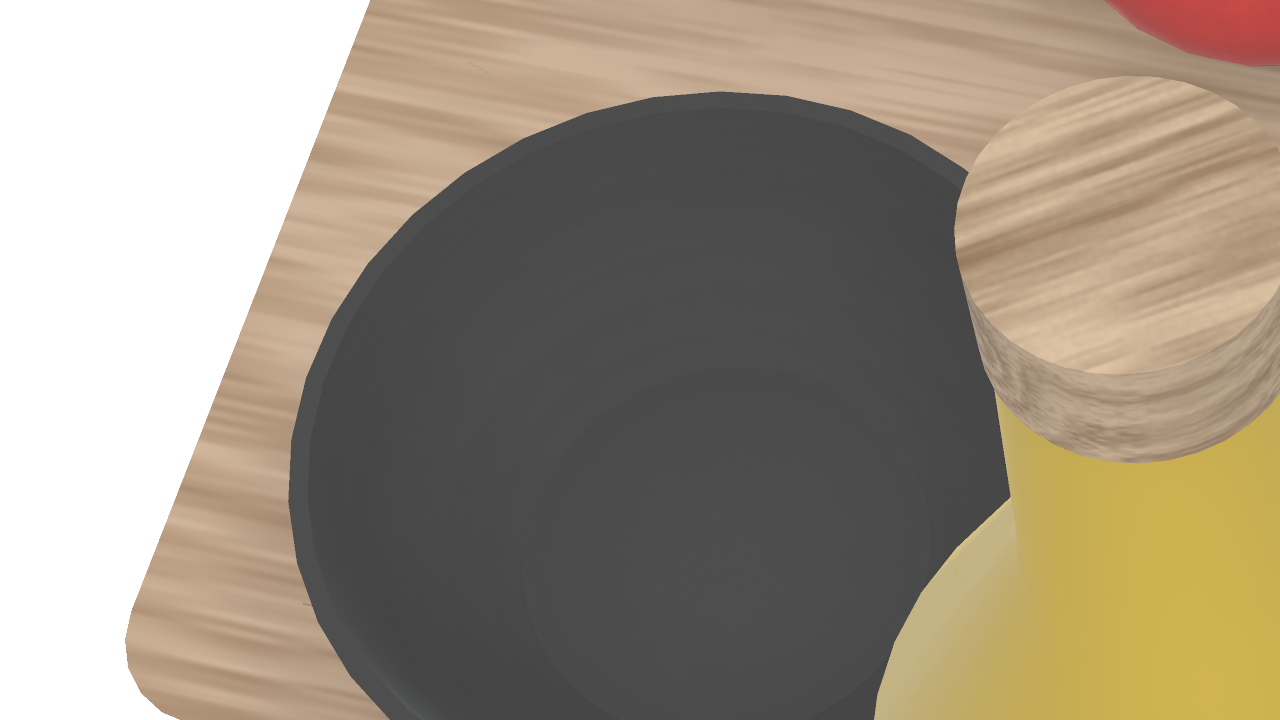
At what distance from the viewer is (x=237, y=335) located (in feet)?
5.474

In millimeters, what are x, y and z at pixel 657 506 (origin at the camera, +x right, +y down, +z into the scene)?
(3, 23, 737)

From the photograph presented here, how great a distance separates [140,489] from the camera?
64.79 inches

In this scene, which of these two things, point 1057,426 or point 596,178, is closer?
point 1057,426

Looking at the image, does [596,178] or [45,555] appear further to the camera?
[45,555]

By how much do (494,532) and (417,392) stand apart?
0.026 m

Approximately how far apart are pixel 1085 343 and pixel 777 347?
1.127 ft

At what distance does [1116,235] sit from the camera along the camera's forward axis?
0.405 m

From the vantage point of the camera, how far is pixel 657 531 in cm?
73.5

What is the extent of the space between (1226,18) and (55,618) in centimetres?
96.4

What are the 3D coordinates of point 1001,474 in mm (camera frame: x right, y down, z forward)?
(56, 18, 716)

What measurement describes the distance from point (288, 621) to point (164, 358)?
0.934 metres

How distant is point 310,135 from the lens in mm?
1703

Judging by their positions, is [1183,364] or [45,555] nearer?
[1183,364]

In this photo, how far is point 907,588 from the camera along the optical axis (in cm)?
72.2

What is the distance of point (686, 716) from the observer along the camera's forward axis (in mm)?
718

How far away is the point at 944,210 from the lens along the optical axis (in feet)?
2.351

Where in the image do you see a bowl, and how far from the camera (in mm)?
(650,422), 744 mm
